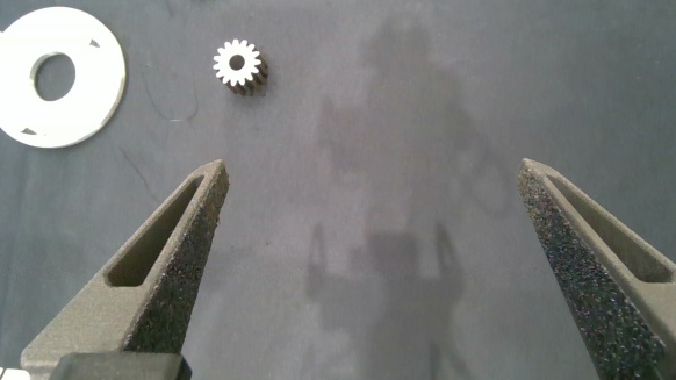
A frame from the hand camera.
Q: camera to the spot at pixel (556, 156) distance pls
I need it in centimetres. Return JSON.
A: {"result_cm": 31.9}
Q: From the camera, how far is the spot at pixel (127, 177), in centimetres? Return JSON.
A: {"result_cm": 35.2}
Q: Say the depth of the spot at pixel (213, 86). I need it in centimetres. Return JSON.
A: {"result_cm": 35.1}
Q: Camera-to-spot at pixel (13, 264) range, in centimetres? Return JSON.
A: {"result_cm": 35.5}
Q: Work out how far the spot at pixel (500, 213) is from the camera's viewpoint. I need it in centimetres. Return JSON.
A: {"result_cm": 32.0}
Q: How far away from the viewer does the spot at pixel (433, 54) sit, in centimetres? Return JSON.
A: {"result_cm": 33.6}
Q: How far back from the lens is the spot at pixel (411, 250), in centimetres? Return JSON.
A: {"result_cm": 32.4}
